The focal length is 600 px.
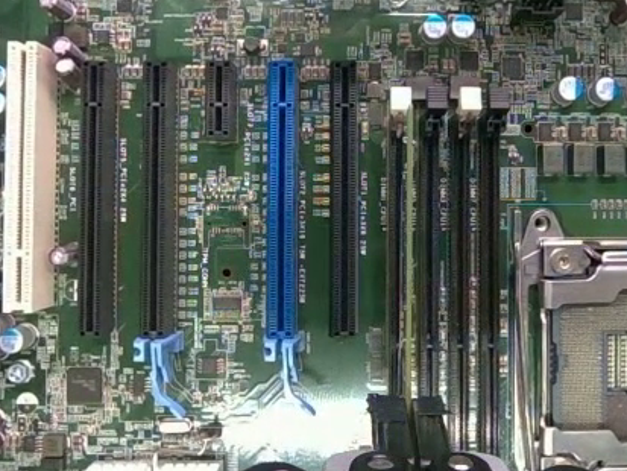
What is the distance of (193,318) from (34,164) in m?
0.07

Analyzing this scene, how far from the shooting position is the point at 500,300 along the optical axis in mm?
201

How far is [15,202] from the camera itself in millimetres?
201

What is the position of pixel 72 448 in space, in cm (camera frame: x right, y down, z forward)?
(-8.1, 7.2, 21.6)

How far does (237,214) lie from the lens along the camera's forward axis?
0.21 meters

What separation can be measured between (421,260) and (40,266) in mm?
125

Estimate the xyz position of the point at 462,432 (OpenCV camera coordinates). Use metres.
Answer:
(0.051, 0.067, 0.203)

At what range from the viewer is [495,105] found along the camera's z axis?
0.18m

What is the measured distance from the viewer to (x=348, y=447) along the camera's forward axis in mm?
208

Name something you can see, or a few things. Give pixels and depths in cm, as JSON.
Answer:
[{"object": "motherboard", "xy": [236, 421], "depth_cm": 21.1}]

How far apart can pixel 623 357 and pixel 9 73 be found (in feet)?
0.73

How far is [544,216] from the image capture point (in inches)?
7.83

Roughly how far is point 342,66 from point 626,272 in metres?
0.12

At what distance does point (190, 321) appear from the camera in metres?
0.21

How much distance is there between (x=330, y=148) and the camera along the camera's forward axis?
0.20 metres
